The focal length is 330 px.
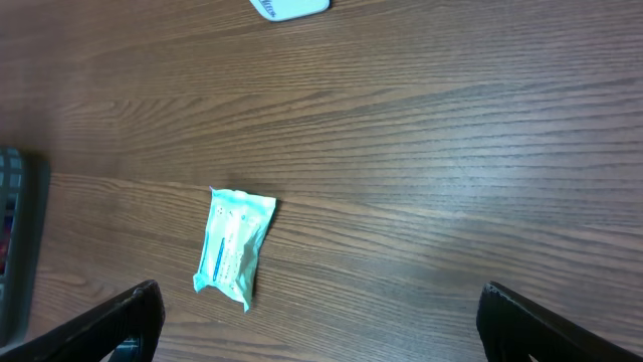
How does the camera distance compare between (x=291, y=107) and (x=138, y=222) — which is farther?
(x=138, y=222)

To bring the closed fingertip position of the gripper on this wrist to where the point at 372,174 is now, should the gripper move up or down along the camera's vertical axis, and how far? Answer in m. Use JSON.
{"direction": "up", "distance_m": 0.040}

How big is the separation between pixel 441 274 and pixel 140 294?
27.5 centimetres

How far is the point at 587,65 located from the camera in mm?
269

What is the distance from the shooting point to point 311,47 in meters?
0.378

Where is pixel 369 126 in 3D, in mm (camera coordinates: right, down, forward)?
(53, -55, 341)

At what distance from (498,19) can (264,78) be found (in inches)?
10.09

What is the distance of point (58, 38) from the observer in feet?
1.982

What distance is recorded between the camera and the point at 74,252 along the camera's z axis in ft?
1.722

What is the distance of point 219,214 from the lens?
0.373 m

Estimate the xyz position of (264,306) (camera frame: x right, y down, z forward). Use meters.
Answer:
(-0.062, 0.145, 0.372)

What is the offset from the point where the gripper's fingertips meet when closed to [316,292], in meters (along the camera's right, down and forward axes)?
(-0.001, 0.085, 0.253)

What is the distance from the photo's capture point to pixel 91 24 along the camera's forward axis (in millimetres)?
565

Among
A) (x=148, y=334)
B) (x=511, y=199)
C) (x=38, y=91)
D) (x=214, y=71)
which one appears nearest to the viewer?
(x=148, y=334)

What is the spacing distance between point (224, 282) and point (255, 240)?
2.21 inches

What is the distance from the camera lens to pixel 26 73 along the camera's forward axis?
0.638 m

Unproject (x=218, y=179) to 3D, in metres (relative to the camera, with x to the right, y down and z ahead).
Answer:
(-0.128, 0.000, 0.416)

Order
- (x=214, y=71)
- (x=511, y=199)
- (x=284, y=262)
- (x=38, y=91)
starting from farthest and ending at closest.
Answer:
(x=38, y=91), (x=214, y=71), (x=284, y=262), (x=511, y=199)

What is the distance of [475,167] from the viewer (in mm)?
296

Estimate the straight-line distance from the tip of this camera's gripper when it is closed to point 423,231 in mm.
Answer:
237

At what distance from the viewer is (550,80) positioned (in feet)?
0.913

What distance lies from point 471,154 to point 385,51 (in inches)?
5.45

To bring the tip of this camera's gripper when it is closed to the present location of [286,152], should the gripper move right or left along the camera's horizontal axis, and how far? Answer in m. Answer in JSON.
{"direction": "left", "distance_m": 0.037}

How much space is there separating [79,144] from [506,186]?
0.629 metres

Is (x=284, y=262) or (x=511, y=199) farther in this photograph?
(x=284, y=262)

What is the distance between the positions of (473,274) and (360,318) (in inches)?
4.62

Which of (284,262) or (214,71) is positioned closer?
(284,262)
